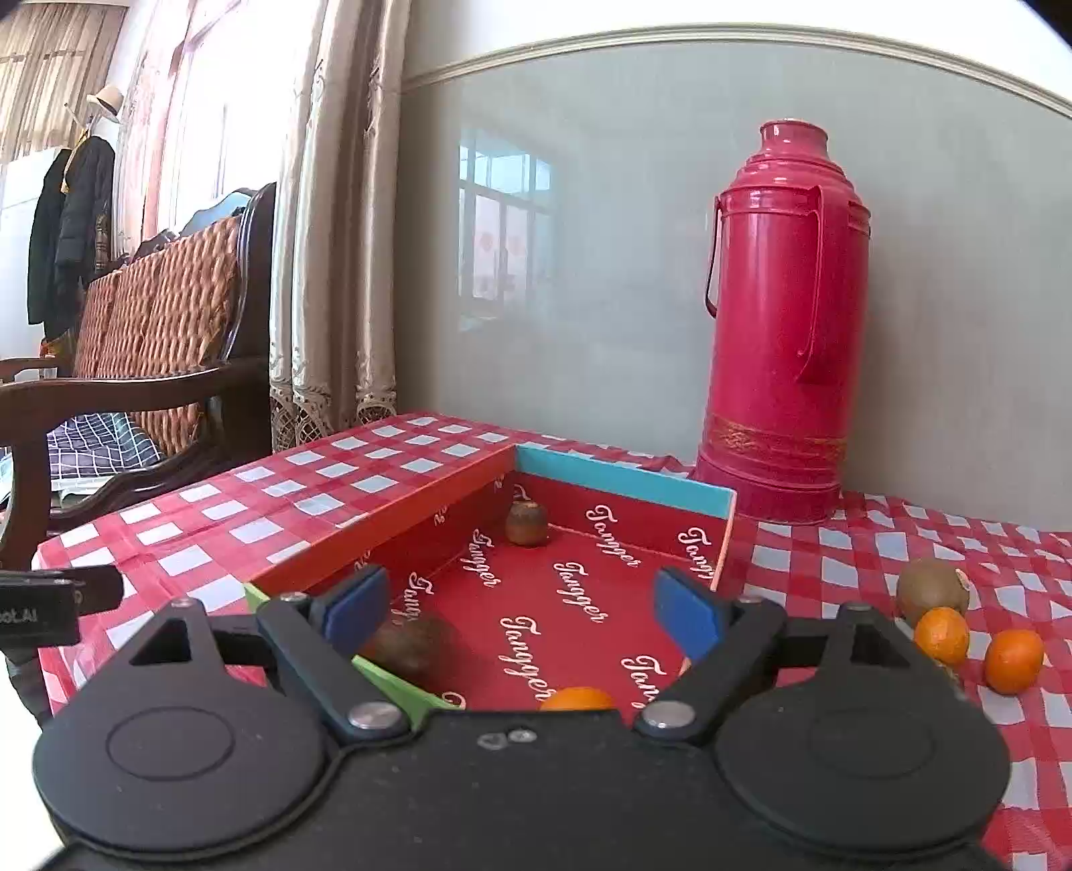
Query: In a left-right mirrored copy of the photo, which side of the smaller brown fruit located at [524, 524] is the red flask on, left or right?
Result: left
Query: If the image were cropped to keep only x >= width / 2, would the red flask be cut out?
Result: no
